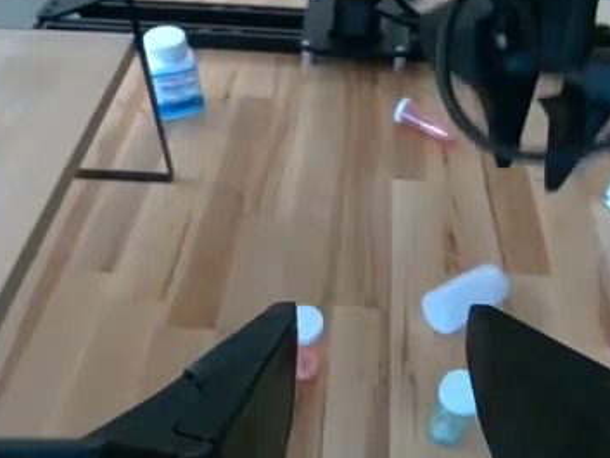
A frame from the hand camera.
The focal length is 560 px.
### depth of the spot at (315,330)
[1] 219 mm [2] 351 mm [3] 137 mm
[2]

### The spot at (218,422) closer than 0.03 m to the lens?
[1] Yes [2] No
[2]

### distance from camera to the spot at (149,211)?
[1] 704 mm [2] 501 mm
[2]

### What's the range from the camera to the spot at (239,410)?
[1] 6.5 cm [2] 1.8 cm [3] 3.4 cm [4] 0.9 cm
[1]

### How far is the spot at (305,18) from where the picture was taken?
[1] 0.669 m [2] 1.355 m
[1]

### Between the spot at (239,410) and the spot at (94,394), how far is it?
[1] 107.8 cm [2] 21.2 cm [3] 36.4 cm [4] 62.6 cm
[3]

